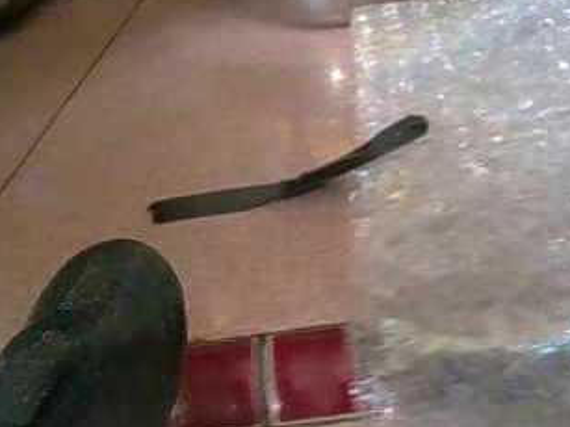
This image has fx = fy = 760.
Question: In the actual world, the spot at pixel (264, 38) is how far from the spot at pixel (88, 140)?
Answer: 0.091 metres.

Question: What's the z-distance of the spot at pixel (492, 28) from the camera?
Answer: 0.235 metres.

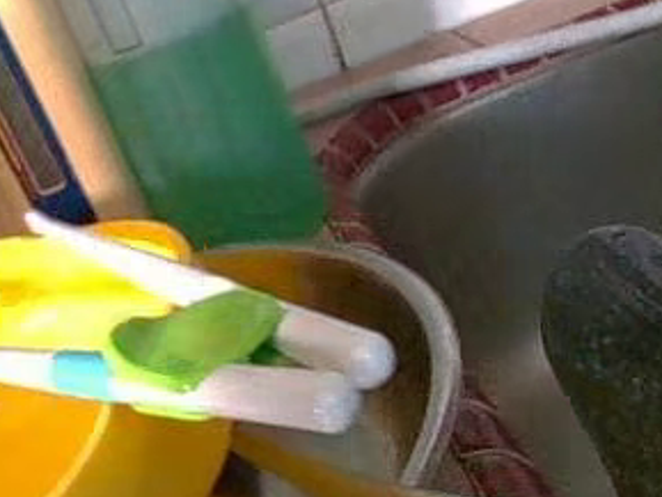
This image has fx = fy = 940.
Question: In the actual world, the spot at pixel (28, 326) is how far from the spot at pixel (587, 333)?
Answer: 0.137 metres.

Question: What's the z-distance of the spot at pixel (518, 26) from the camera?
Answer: 0.468 metres.

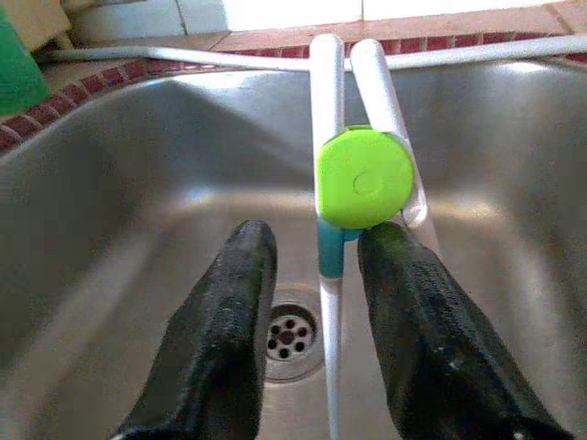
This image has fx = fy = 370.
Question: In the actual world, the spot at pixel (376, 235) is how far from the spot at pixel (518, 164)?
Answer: 0.237 metres.

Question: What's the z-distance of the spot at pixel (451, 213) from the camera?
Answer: 0.337 metres.

